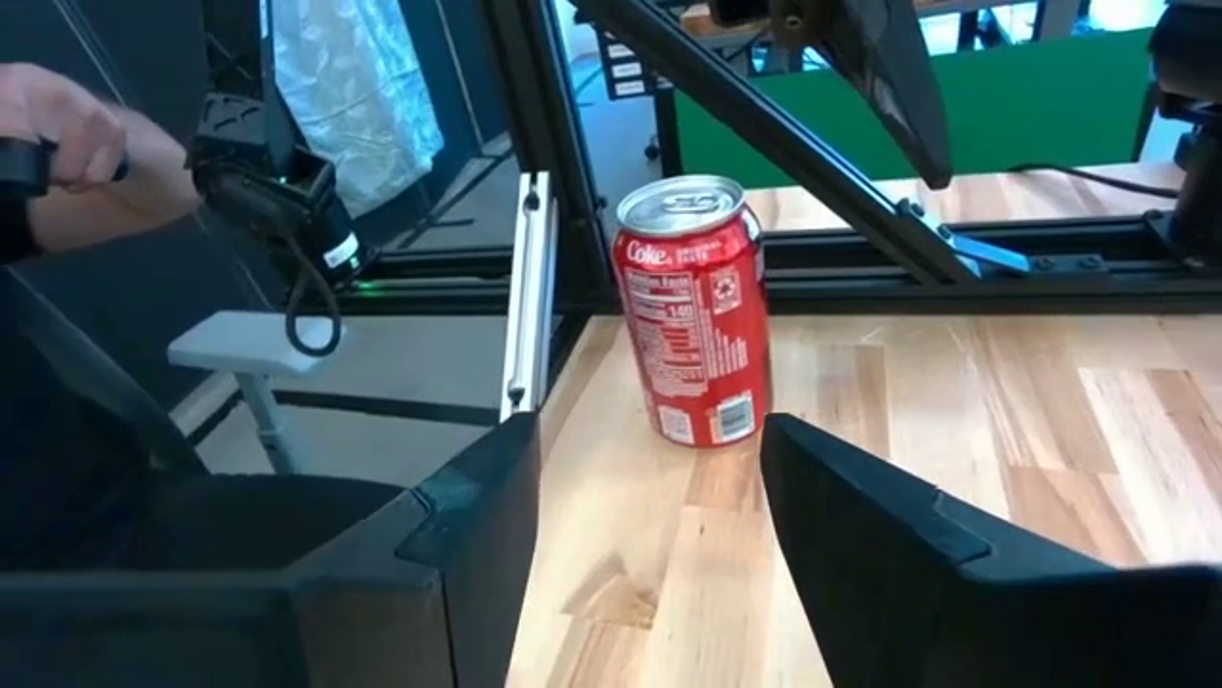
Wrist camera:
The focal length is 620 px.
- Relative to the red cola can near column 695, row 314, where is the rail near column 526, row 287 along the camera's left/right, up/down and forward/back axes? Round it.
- 9 centimeters left, then 2 centimeters up, then 11 centimeters forward
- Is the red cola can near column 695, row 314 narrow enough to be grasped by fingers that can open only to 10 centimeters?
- Yes
